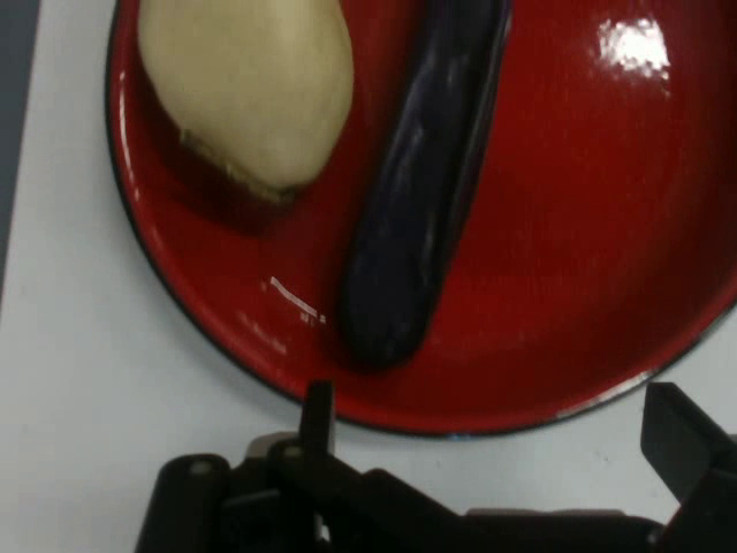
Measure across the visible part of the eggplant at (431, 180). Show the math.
Real size ~ 3.5 cm
Edges: (379, 164), (473, 193)
Size in the image = sqrt((473 - 379)**2 + (193 - 164)**2) = 98 px
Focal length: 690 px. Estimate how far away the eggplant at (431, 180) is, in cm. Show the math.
Distance from the camera = focal length * real size / size in the image = 690 * 3.5 / 98 = 24.6 cm
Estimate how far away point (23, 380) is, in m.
0.293
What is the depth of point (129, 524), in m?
0.290
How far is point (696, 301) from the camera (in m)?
0.252
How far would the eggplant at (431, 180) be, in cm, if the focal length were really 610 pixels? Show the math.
Distance from the camera = focal length * real size / size in the image = 610 * 3.5 / 98 = 21.8 cm
